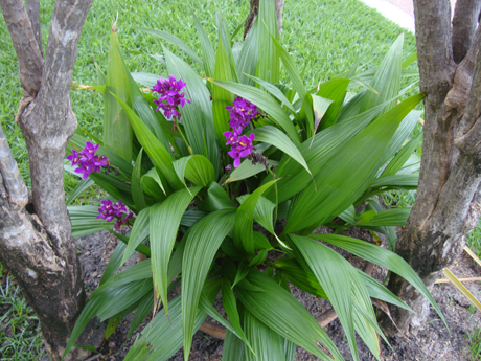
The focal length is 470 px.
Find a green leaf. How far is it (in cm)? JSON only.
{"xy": [201, 265], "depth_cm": 82.6}
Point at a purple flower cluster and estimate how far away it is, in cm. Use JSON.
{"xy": [237, 128], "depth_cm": 89.5}
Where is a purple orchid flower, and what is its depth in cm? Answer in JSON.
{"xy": [169, 96], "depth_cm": 90.3}
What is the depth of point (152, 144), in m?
0.88
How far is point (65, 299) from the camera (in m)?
0.91
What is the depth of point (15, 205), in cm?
77.6
